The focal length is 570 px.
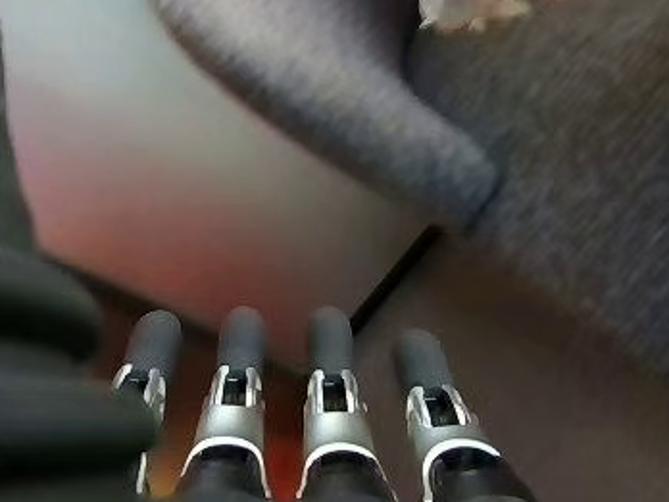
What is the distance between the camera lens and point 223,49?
0.471 m

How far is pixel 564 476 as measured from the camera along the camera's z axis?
2.114ft

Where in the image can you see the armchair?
(654, 154)

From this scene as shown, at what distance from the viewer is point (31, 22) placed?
2.525ft

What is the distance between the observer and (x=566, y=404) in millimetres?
681

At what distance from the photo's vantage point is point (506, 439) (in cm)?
70.7

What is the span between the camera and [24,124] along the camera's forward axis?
0.832m

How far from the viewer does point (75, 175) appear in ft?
2.938

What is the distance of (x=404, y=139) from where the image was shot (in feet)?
1.579
